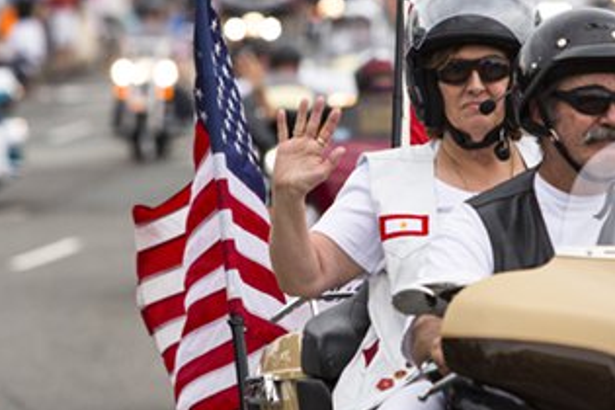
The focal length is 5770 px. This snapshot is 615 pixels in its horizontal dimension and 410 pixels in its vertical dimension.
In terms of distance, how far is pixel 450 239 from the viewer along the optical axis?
11.4 metres

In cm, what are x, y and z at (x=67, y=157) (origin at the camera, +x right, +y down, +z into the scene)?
(-279, -56, 6707)

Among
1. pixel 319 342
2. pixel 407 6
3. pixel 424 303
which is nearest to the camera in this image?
pixel 424 303

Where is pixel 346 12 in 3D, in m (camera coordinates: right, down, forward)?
(0.39, -1.92, 57.63)

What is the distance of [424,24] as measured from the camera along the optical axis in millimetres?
12923

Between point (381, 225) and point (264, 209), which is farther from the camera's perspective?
point (264, 209)

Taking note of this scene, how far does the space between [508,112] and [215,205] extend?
251cm

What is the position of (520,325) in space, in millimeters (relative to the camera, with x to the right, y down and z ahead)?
(362, 204, 9818)

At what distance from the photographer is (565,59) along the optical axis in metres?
11.2

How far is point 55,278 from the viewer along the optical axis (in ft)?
135

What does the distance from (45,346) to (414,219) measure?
21.0 meters

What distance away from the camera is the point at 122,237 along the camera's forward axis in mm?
47413

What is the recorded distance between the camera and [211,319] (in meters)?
14.9

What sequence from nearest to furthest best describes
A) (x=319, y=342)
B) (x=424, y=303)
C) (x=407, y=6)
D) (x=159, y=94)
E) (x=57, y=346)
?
(x=424, y=303), (x=319, y=342), (x=407, y=6), (x=57, y=346), (x=159, y=94)

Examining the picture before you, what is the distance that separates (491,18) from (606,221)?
2.47 metres

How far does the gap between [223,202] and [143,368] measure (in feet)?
55.7

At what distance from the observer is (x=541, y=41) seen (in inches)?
446

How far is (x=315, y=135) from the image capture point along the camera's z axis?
12.4 m

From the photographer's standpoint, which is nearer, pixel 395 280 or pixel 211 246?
pixel 395 280

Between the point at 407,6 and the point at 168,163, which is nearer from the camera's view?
the point at 407,6

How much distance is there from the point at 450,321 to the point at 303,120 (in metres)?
2.60

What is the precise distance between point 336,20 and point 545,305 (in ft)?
153

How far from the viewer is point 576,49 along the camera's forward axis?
11.2 meters
